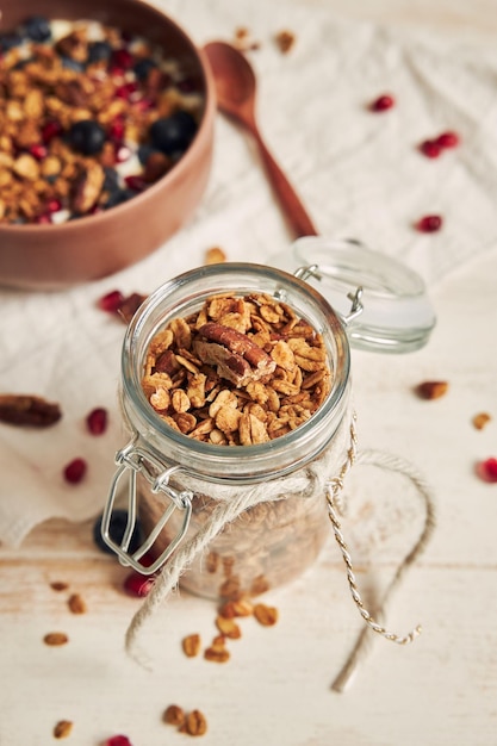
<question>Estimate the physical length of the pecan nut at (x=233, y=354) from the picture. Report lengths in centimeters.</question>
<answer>I make the pecan nut at (x=233, y=354) about 2.9 cm.</answer>
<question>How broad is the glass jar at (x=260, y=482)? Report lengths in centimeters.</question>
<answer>Something like 8.7 cm.</answer>
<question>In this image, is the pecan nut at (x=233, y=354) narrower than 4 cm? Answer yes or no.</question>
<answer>yes</answer>
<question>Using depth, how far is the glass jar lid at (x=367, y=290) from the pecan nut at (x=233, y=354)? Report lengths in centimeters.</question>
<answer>Approximately 9.6 cm.</answer>
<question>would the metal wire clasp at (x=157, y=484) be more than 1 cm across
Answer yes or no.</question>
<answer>yes</answer>
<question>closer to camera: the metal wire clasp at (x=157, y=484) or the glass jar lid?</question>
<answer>The metal wire clasp, I think.</answer>
